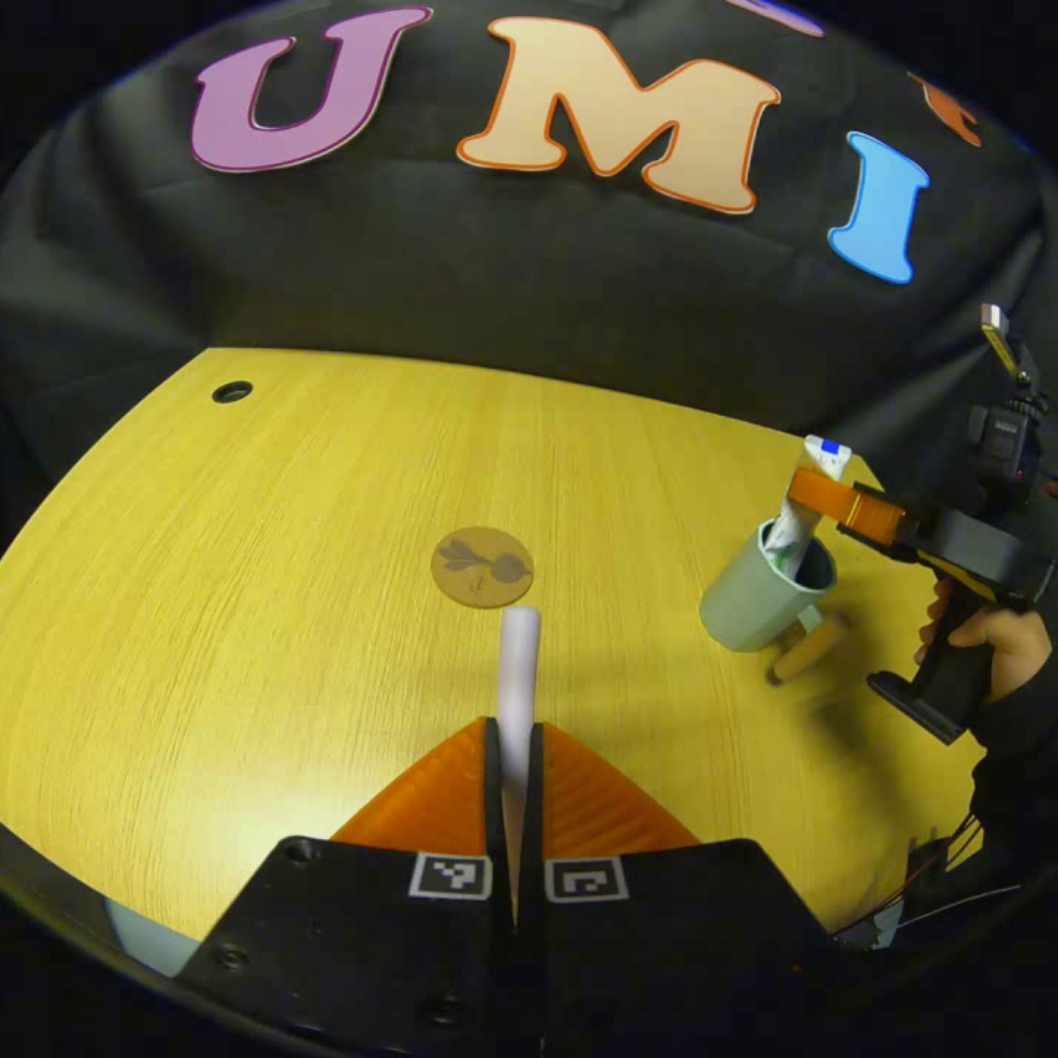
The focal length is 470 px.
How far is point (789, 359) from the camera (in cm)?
56.2
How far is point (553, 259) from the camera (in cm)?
46.1
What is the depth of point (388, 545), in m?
0.377
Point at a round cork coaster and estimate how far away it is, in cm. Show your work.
Position in the image: (478, 560)
Opposite edges: (431, 567), (532, 567)
Apparent span = 532 - 431 = 101 px
True span ≈ 8.3 cm
Distance = focal length · true span / apparent span = 470 · 8.3 / 101 = 38.6 cm
